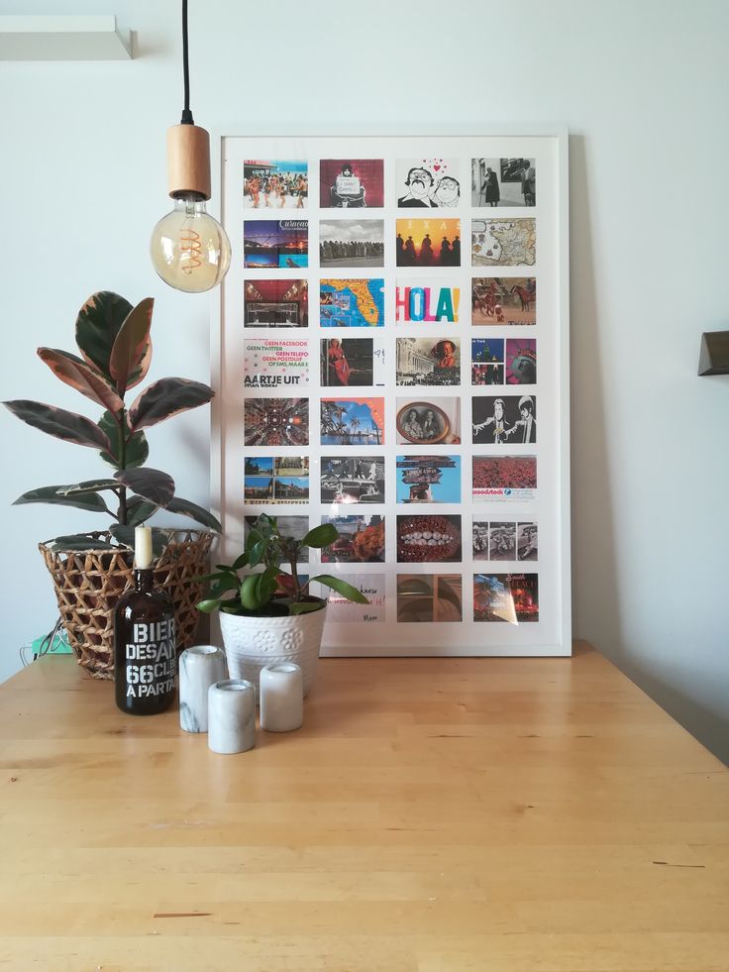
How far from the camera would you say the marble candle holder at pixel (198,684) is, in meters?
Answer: Roughly 1.445 meters.
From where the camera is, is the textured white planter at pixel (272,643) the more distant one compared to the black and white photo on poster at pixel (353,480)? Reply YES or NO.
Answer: NO.
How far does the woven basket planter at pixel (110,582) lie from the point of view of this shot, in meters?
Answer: Roughly 1.609 meters.
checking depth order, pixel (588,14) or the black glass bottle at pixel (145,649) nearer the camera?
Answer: The black glass bottle at pixel (145,649).
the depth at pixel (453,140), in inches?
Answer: Roughly 71.5 inches.
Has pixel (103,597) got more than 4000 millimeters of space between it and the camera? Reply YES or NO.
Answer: NO.
